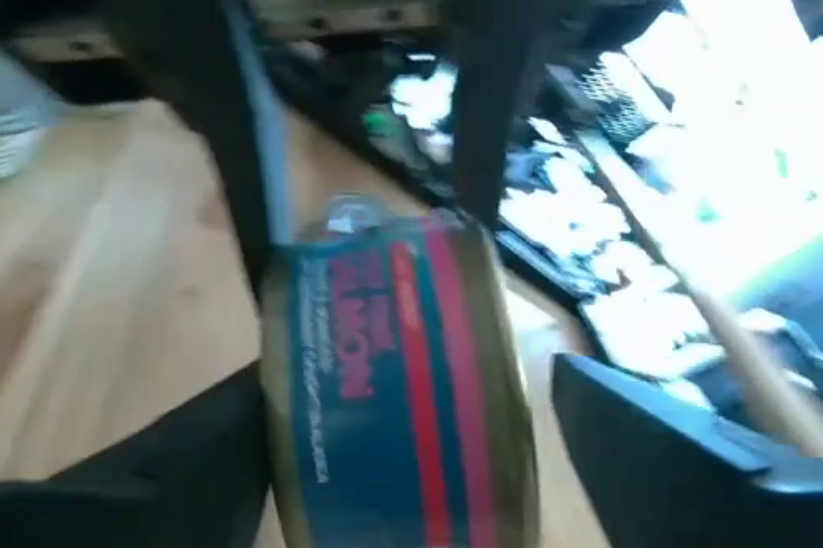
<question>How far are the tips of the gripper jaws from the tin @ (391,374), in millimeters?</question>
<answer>~28mm</answer>
